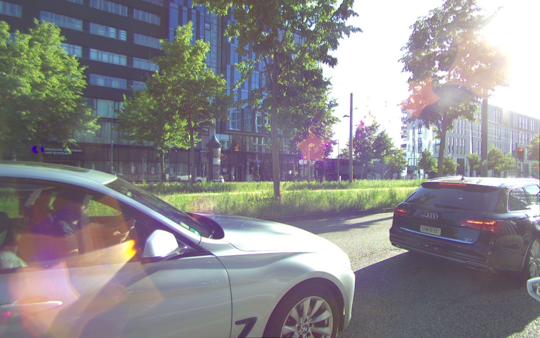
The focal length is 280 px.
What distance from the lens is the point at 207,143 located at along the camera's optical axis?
29206 millimetres

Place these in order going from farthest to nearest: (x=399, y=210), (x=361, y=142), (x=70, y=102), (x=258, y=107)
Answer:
(x=361, y=142), (x=70, y=102), (x=258, y=107), (x=399, y=210)

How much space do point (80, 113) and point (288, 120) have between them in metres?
18.1

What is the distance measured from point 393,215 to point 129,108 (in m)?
27.5

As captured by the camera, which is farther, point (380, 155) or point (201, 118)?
point (380, 155)

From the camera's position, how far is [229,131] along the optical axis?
48800 millimetres

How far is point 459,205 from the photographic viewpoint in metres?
4.05

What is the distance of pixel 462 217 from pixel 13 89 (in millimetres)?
21328

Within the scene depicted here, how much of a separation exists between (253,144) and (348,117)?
30.6m

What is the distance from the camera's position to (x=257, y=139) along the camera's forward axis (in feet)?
182

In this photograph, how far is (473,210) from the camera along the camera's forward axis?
3695 millimetres

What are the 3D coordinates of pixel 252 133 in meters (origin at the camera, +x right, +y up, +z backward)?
(-3.55, 6.56, -50.89)

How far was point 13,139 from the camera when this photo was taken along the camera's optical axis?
2238 cm

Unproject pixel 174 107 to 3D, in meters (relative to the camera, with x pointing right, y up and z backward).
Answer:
(-6.26, 3.92, -17.80)

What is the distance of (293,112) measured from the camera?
72.0 feet

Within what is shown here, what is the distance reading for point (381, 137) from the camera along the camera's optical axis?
28.2 meters

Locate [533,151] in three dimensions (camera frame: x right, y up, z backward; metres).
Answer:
(49.23, 3.62, -52.22)

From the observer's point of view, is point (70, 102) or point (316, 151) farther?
point (316, 151)

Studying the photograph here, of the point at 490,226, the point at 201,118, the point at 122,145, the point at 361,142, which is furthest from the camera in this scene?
the point at 361,142

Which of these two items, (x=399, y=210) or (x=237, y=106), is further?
(x=237, y=106)

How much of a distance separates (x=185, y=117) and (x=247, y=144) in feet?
97.7

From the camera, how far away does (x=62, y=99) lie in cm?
2268

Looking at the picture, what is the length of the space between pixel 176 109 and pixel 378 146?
20193 millimetres
